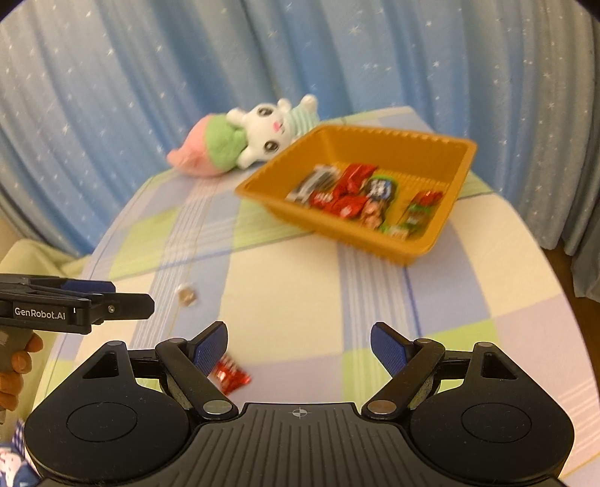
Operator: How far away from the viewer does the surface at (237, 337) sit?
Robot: Approx. 29.9 cm
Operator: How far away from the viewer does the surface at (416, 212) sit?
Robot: Approx. 31.3 cm
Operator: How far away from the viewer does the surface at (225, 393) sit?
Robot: Approx. 25.2 cm
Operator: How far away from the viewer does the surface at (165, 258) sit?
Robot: Approx. 44.4 cm
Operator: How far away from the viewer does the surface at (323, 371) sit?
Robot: Approx. 24.4 cm
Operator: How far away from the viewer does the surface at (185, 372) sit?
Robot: Approx. 7.1 cm
